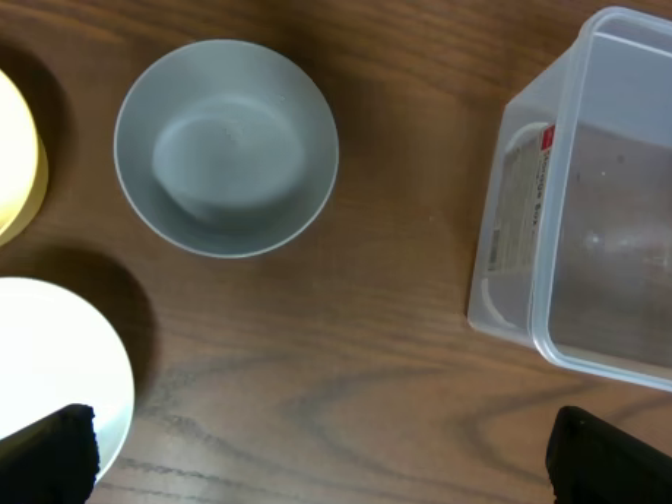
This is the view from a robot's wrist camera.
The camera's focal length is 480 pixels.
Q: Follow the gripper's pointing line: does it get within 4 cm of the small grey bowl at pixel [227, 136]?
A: no
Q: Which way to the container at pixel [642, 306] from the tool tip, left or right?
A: right
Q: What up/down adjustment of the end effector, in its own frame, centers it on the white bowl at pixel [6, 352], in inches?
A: down: 3.7 in
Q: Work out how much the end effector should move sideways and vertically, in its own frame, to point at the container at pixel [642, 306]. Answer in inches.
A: right: 9.3 in, down: 4.1 in
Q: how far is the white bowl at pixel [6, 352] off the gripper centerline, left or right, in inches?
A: left: 7.0 in
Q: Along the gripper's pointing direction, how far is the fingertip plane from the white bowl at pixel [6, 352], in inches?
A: 5.9 in
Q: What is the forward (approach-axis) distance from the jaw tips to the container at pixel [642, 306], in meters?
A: 0.221 m
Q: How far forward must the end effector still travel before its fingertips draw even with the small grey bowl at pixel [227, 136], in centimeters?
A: 23.4 cm
